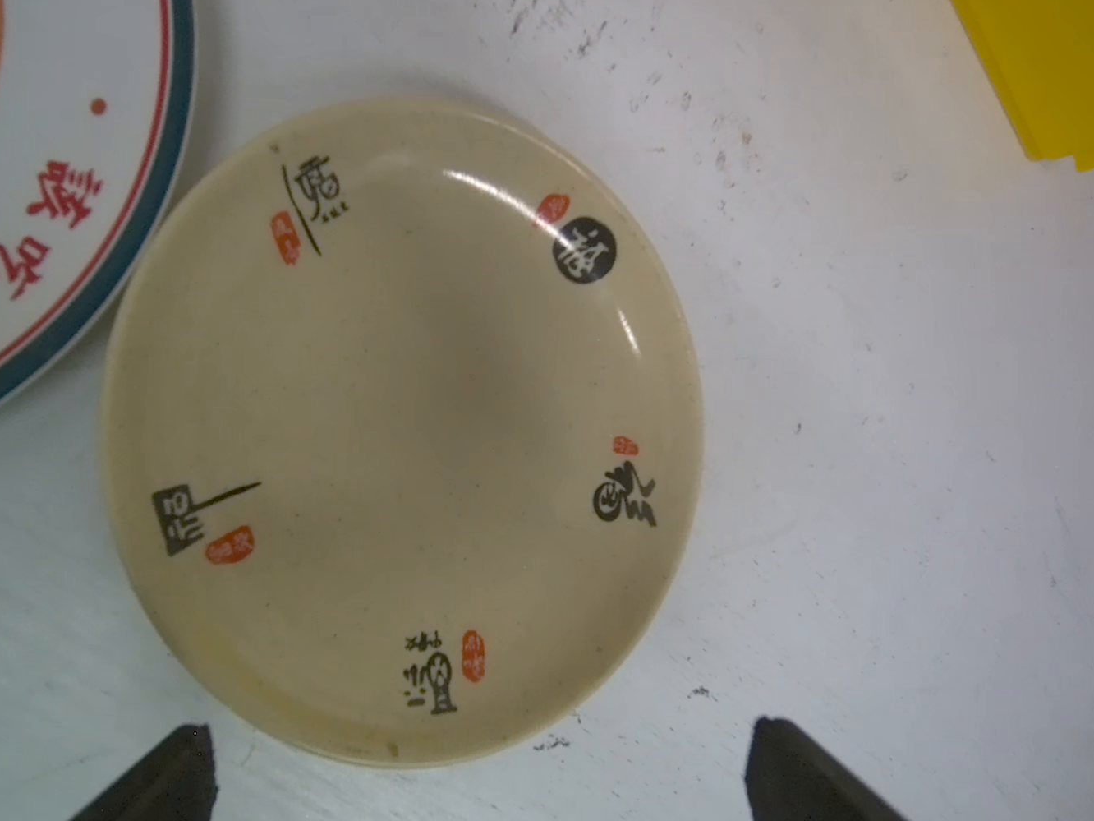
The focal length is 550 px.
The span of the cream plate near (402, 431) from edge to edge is 15 cm.
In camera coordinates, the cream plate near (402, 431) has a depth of 15 cm.
